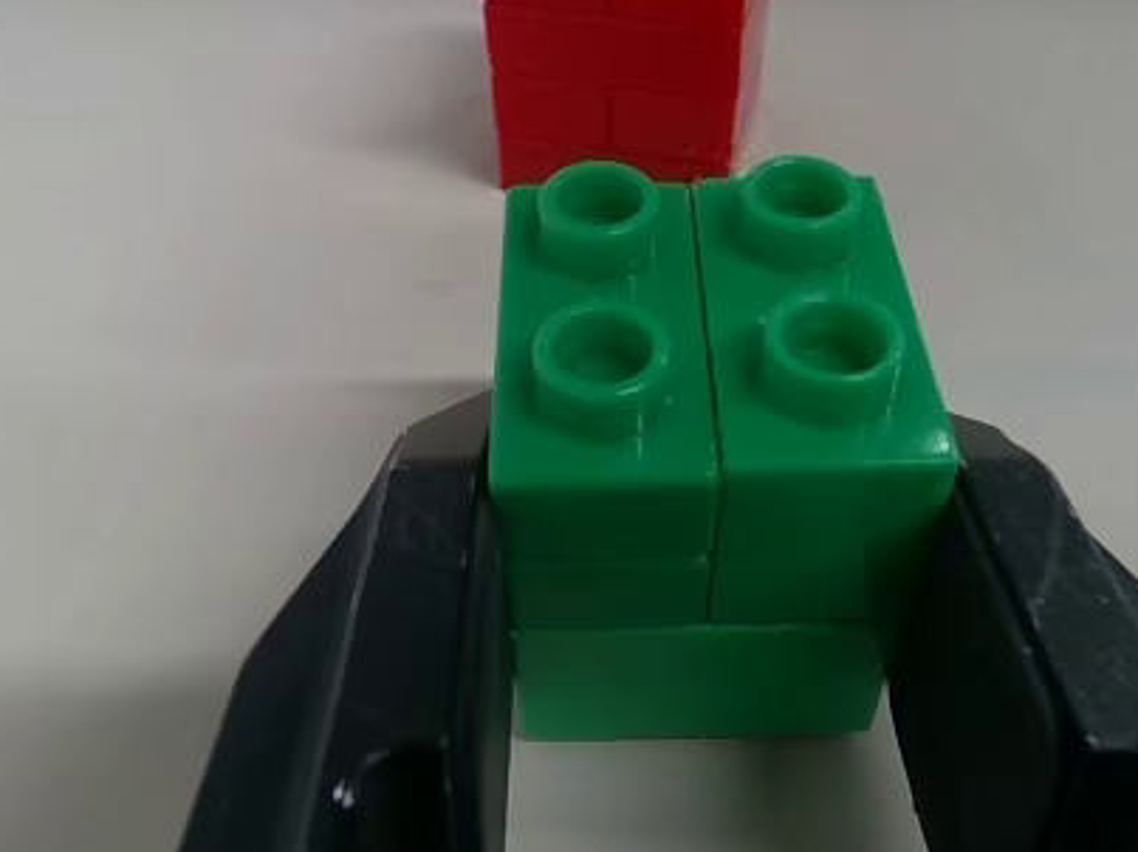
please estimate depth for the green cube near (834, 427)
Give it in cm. 7.4cm.
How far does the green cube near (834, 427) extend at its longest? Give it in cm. 3.6cm.
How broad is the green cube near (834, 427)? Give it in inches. 0.6in.
